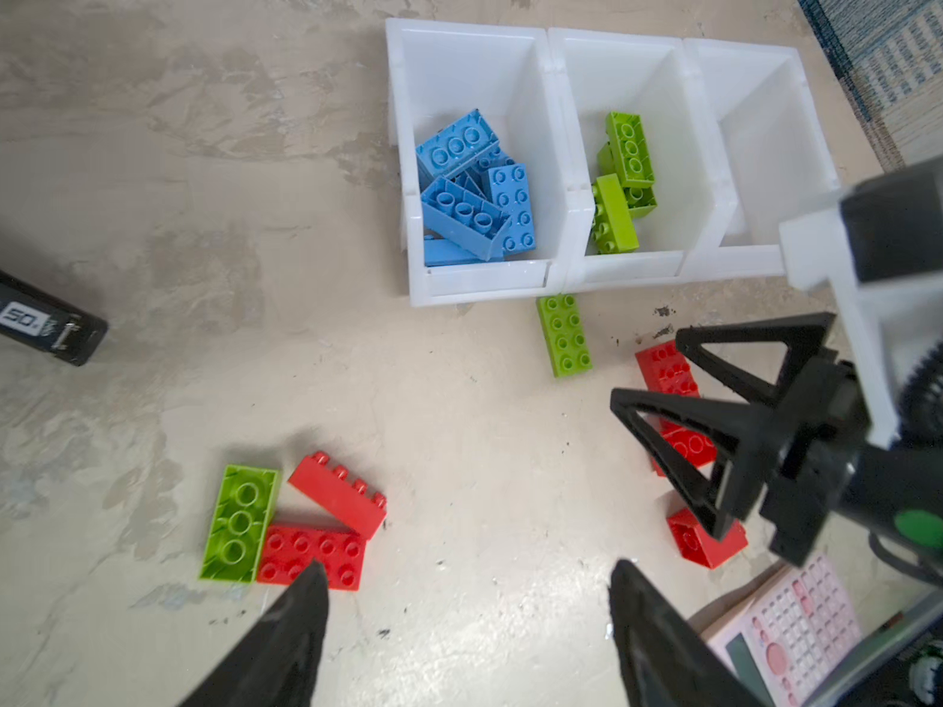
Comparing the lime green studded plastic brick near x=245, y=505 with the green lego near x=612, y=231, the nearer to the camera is the lime green studded plastic brick.
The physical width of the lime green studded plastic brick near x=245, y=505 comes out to 3 cm.
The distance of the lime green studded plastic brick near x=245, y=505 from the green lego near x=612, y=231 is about 33 cm.
